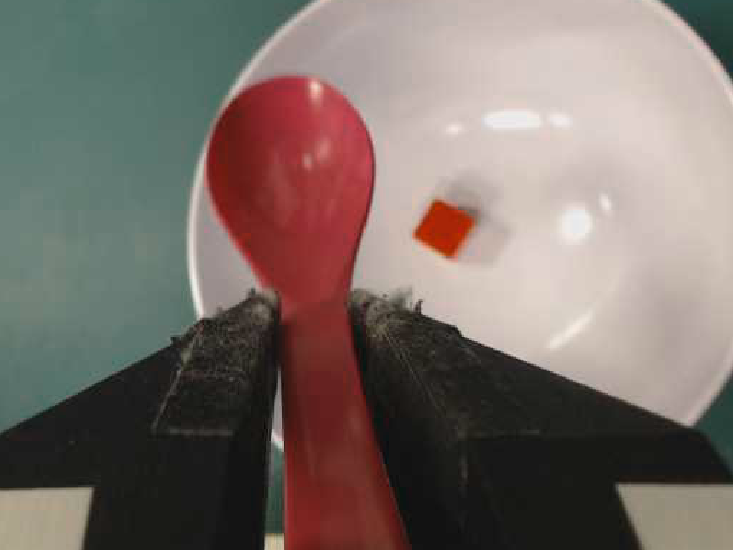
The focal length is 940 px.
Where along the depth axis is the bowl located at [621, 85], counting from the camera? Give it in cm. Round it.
26 cm from the camera.
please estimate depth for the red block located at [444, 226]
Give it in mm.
273 mm or so.
